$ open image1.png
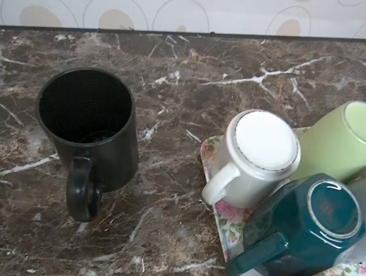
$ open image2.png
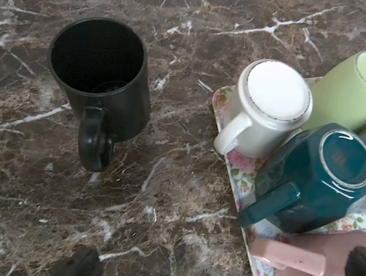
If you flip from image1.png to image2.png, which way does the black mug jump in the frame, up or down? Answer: up
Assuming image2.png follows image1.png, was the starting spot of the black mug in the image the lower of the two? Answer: yes
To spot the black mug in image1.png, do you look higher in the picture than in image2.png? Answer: no
